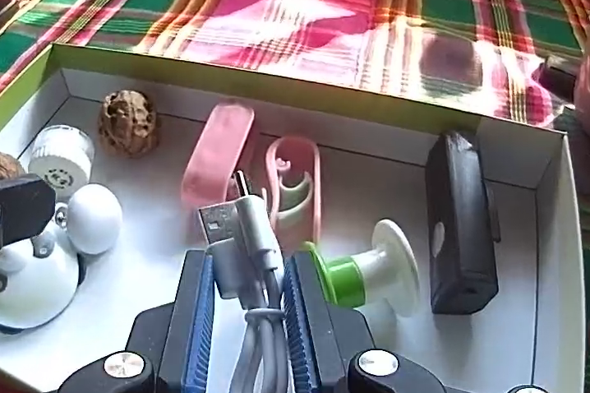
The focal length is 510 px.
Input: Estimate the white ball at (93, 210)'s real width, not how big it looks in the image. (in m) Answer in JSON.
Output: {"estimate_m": 0.021}
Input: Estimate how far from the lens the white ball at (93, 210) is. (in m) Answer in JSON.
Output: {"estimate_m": 0.179}
